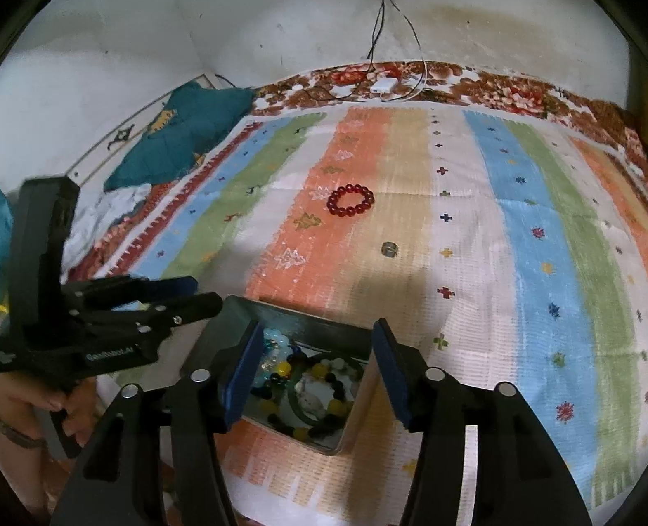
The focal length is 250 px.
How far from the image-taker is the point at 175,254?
0.389m

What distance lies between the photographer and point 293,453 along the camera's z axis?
17.0 cm

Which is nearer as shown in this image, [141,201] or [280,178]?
[280,178]

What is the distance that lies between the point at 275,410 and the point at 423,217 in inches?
11.27

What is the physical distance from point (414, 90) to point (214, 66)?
0.999 meters

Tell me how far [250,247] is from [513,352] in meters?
0.346

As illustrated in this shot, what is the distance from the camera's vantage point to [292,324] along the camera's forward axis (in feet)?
0.698

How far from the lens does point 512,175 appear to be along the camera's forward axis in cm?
32.8

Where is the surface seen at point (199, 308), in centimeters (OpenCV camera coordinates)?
(-8.2, 3.0, 15.2)

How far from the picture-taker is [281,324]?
0.221 m

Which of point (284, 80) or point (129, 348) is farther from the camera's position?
point (284, 80)

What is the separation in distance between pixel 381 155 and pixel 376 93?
1.417ft

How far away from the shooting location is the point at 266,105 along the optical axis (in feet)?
2.689

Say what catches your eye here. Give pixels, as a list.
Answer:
- small ring [389, 248]

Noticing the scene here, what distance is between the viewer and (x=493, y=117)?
0.481 m

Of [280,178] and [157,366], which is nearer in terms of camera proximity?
[157,366]

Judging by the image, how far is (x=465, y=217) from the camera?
0.298 metres

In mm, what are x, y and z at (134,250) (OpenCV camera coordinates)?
(-403, -28, 429)
